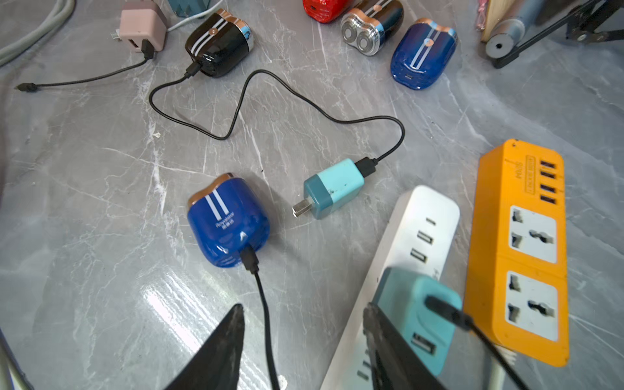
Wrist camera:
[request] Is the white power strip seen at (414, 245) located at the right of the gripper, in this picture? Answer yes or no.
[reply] Yes
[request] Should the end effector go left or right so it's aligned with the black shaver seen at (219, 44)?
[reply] Left
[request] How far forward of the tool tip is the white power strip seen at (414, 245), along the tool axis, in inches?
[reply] 2.6 in
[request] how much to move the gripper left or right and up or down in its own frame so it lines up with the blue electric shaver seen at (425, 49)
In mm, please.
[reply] Right: 125 mm, then up: 109 mm
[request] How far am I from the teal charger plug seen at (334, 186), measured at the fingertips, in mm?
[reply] 97 mm
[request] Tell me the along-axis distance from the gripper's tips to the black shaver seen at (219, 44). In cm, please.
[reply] 21.6 cm
